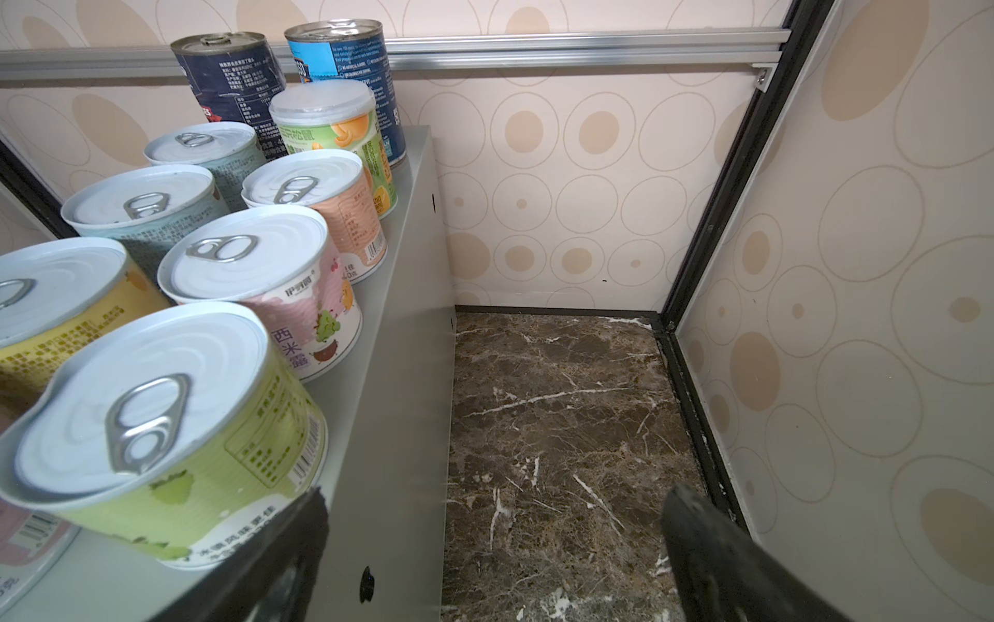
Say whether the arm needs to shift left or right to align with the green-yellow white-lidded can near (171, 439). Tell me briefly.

Confirmed: left.

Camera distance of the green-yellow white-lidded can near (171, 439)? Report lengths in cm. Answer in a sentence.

I'd say 10 centimetres.

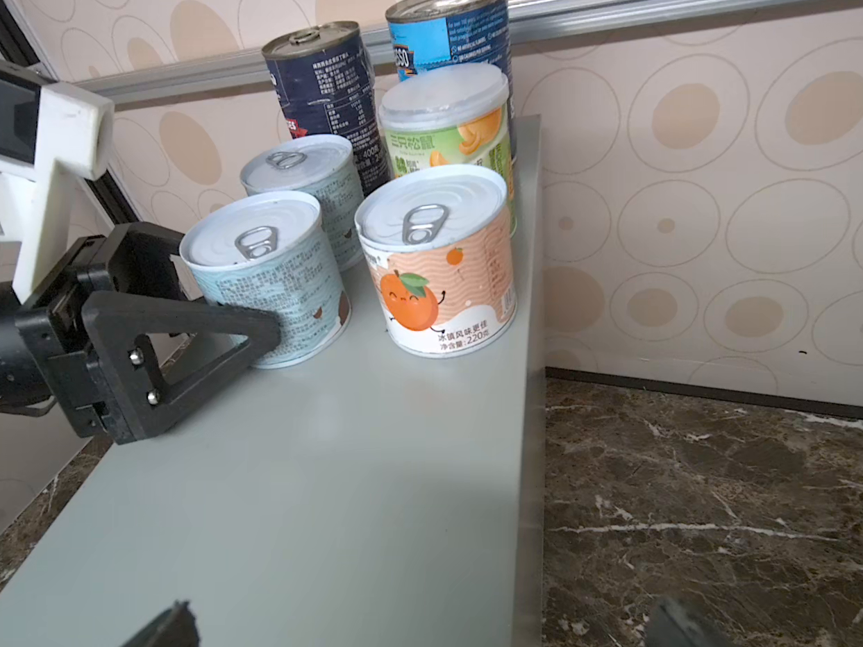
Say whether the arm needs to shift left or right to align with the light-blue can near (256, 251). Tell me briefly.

Confirmed: left.

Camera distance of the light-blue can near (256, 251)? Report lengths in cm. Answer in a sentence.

I'd say 23 centimetres.

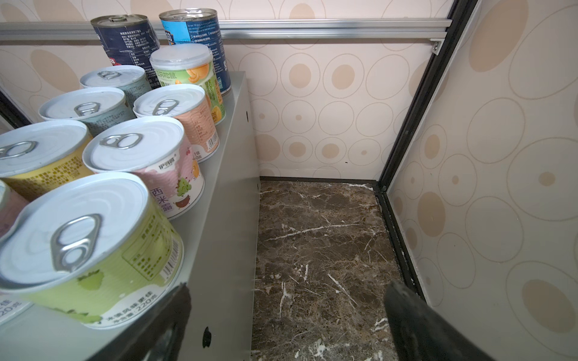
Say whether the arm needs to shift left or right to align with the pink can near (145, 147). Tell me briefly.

Confirmed: left.

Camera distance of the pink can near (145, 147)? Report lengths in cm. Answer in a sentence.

I'd say 16 centimetres.

